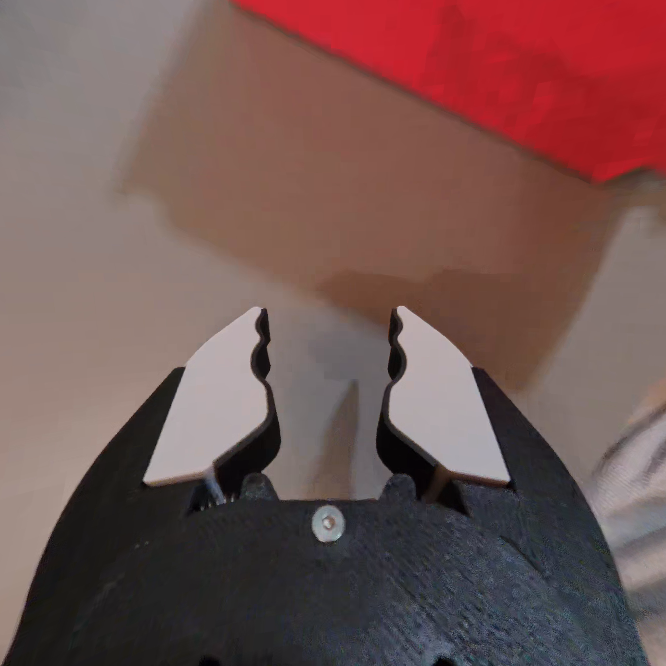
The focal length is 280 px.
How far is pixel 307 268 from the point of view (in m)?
0.178

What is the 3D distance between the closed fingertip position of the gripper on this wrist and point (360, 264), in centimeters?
5.2

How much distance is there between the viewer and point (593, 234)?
17.8cm

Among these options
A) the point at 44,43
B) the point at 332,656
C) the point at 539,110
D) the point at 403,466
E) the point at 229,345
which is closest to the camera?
the point at 332,656

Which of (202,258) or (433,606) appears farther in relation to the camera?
(202,258)

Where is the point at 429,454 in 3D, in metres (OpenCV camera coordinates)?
(0.022, 0.028, 0.065)

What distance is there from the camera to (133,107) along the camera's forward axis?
177 millimetres

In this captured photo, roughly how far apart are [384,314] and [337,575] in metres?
0.147

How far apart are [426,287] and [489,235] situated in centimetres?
5.3

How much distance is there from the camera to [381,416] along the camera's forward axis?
7.6cm

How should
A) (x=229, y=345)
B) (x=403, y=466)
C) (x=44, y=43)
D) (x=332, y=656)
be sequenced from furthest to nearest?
(x=44, y=43)
(x=229, y=345)
(x=403, y=466)
(x=332, y=656)

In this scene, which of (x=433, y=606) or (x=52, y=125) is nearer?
(x=433, y=606)

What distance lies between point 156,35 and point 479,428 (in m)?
0.280

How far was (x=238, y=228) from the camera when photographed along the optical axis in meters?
0.178

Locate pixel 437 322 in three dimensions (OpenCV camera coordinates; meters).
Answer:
(0.067, -0.007, 0.179)

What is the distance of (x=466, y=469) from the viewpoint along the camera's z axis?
0.062 metres

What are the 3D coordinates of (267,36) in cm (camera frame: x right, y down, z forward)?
(-4.1, -18.8, 17.8)

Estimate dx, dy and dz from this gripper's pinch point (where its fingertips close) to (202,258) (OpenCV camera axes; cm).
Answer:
(-8.2, -3.8, 3.4)

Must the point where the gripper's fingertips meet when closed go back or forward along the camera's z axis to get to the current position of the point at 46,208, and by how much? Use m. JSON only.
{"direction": "forward", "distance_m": 0.032}

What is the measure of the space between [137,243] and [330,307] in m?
0.129

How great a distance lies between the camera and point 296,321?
178mm

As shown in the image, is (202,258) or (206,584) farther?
(202,258)

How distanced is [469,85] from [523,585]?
0.709 ft

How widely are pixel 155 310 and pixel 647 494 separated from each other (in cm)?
33.5

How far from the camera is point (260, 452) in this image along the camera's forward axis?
71mm

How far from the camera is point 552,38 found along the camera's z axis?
120 millimetres

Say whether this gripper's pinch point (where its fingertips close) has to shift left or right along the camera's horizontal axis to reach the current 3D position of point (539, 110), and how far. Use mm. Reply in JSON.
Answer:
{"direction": "right", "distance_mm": 114}
